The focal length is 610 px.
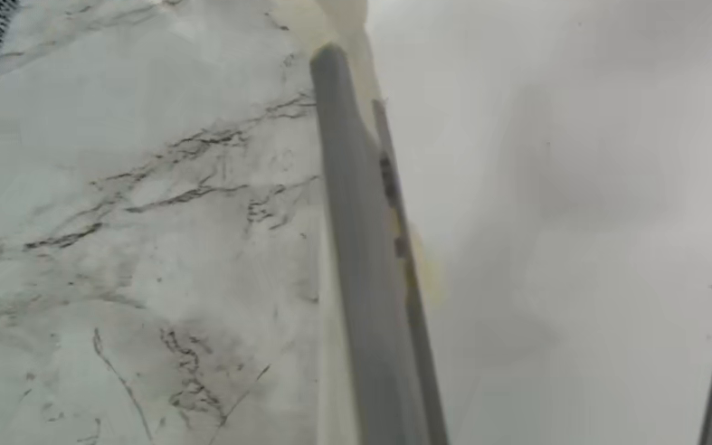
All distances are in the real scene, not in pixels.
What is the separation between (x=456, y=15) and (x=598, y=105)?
0.067 meters

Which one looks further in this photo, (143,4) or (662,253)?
(143,4)

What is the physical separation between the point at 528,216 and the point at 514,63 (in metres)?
0.056

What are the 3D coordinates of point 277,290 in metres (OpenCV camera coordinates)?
(-0.022, 0.021, 0.215)

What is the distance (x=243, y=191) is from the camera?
0.780 ft

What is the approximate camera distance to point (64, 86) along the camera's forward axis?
0.982 ft

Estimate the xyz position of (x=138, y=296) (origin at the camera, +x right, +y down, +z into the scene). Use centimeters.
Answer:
(-6.7, 2.4, 23.8)

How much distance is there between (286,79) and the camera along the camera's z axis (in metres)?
0.251

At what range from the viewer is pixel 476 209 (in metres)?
0.192

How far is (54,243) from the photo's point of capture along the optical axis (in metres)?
0.264

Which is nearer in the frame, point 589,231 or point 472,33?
point 589,231

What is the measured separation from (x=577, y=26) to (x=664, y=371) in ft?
0.381

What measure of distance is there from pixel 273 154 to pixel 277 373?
75 mm

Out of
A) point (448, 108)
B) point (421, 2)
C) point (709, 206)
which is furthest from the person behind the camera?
point (421, 2)

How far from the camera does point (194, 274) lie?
0.232 m

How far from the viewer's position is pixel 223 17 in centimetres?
28.0

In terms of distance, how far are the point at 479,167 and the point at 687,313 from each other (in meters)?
0.080

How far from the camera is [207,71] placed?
0.886ft

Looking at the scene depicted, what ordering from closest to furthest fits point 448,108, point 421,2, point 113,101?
1. point 448,108
2. point 421,2
3. point 113,101

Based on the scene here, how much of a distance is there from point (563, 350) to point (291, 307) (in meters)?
0.089

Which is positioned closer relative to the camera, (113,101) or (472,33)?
(472,33)

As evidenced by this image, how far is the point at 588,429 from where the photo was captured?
152 millimetres

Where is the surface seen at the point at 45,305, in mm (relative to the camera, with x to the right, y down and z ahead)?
(-99, 27, 253)
